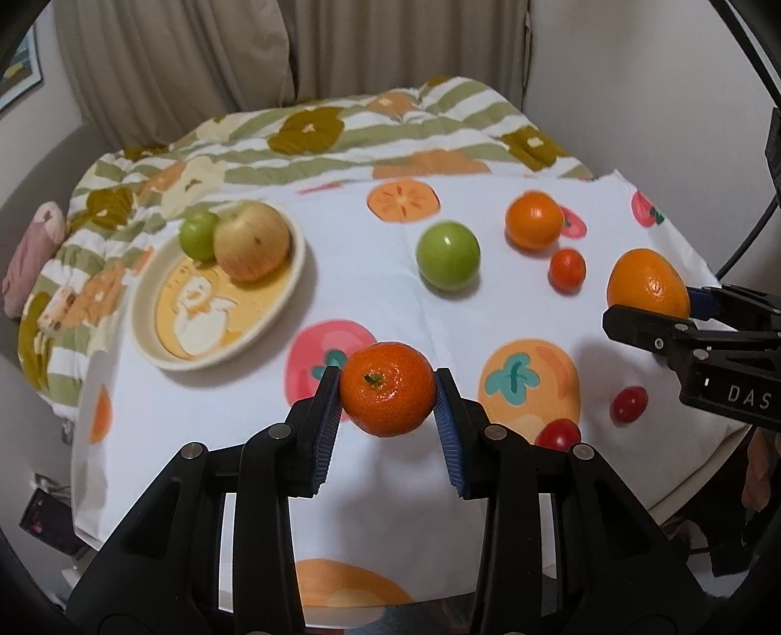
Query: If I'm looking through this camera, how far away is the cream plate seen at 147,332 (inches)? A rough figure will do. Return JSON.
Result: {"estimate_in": 9}
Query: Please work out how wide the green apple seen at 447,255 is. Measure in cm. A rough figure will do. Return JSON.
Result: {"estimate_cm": 5}
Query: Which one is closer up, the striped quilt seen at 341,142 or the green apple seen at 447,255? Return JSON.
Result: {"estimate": "green apple"}
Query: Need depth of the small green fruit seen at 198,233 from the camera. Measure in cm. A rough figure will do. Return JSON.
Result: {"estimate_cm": 25}
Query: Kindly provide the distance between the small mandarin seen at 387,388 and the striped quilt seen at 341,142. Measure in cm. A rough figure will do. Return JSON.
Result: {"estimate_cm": 81}
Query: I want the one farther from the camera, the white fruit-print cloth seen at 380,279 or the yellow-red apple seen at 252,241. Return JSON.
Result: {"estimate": "white fruit-print cloth"}
